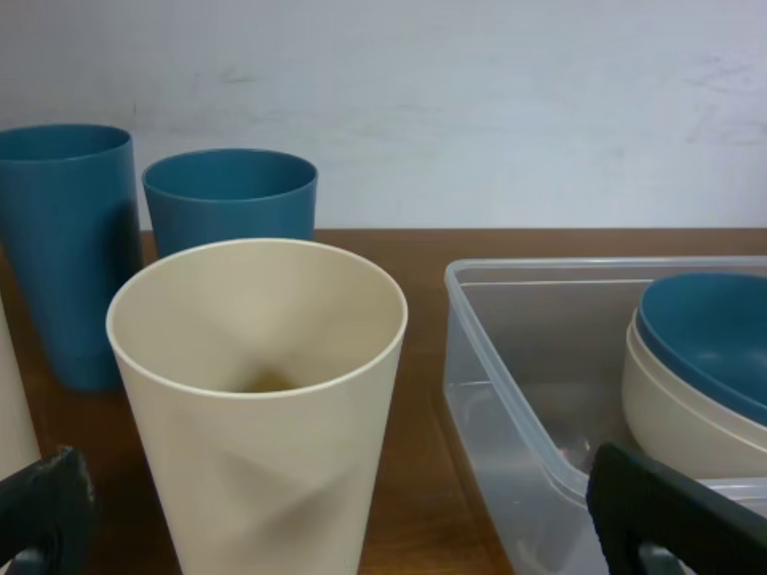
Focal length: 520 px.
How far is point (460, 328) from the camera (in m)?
0.319
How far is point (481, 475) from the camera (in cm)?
30.8
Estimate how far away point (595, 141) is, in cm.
63.6
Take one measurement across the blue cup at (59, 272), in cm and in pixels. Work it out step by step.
Real span ≈ 18.1 cm
Endpoints: (47, 125), (70, 387)
Span in pixels = √((70 − 47)² + (387 − 125)²) = 263 px
